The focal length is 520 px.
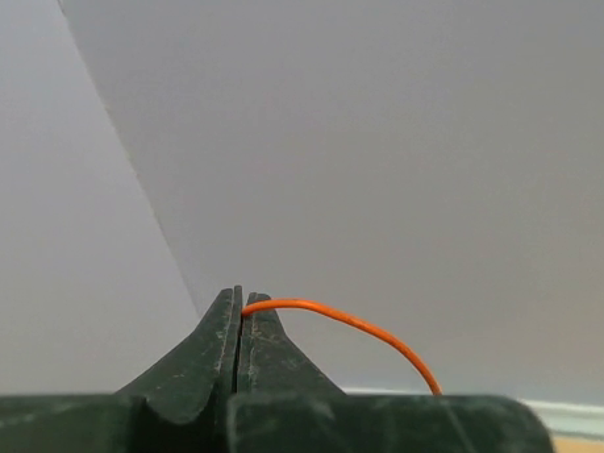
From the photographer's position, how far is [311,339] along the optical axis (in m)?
0.641

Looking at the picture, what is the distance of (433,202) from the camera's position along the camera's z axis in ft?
1.577

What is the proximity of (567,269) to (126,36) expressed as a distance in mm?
452

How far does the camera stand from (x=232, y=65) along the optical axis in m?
0.437

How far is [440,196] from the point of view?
0.475 metres

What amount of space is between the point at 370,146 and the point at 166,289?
11.36 inches

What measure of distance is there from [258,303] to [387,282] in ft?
1.445

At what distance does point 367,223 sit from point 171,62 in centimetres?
23.5

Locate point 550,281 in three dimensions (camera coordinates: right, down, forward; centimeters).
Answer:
(23.8, 5.3, 50.8)

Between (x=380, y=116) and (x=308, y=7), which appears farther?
(x=380, y=116)

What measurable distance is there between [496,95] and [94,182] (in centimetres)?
35.5

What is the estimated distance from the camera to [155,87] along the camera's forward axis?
46.5 cm

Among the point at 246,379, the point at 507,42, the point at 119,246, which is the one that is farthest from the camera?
the point at 119,246

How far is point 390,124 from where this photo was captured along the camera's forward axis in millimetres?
442

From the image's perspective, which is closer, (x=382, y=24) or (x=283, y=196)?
(x=382, y=24)

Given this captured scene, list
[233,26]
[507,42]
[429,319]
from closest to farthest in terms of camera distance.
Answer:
[507,42] → [233,26] → [429,319]

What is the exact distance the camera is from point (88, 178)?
46.5 cm

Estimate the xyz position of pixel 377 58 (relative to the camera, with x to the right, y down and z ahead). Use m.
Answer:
(0.058, -0.130, 0.410)

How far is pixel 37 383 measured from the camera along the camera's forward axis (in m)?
0.395

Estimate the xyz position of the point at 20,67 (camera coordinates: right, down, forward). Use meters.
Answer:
(-0.222, -0.125, 0.393)

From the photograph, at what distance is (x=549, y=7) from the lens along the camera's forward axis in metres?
0.365
